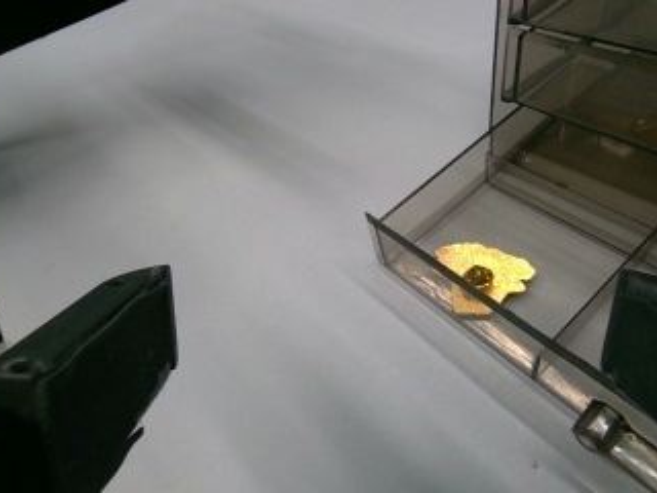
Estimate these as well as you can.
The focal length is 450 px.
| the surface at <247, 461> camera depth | 6.1 in |
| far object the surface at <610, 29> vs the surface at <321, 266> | The surface at <321, 266> |
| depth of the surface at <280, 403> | 6.5 in |
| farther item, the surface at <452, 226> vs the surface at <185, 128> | The surface at <185, 128> |
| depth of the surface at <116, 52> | 16.7 in |
